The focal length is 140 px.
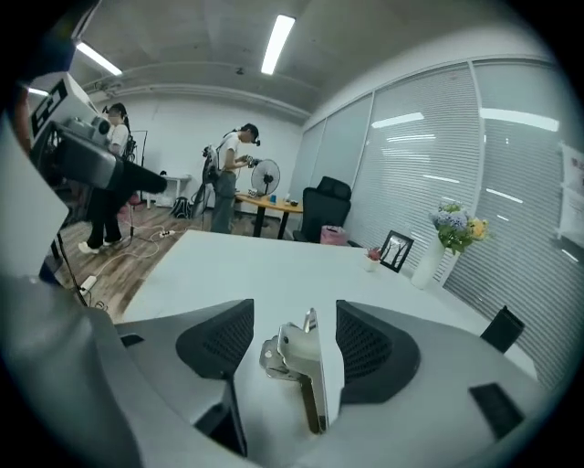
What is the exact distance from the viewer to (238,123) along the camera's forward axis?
259.0 cm

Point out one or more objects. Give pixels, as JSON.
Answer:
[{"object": "metal clip", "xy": [306, 366]}]

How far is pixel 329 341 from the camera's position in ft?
0.568

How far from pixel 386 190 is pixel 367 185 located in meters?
0.228

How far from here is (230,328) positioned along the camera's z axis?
0.064 m

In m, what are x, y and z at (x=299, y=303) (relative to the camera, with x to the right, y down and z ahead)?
(0.013, 0.127, 0.240)

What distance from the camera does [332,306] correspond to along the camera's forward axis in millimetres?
248

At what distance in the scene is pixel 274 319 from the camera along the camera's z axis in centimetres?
19.4

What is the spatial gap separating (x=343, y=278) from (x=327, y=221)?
38.67 inches

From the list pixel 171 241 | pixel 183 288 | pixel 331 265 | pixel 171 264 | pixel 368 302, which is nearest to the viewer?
pixel 183 288

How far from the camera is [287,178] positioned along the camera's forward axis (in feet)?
10.539

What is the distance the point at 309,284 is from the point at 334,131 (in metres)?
2.242

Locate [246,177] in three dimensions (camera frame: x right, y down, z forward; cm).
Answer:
(-102.6, -126.4, 289.1)

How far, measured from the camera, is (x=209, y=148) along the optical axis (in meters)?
1.156

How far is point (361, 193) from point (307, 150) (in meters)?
1.849

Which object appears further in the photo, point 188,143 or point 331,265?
point 188,143

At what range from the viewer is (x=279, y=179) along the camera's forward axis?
2.989 m

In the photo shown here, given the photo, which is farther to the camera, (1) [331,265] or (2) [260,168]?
(2) [260,168]
